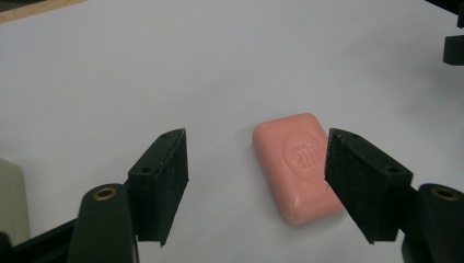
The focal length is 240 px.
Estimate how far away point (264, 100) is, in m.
0.229
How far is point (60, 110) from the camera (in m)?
0.216
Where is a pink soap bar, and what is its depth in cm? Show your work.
Pixel: (290, 139)
Opposite edges: (282, 118), (315, 217)
Size in pixels = √((315 - 282)² + (217 - 118)²) = 104 px
Physical size ≈ 7.4 cm
Depth = focal length × physical size / size in pixels = 240 × 7.4 / 104 = 17.1 cm
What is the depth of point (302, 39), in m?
0.283
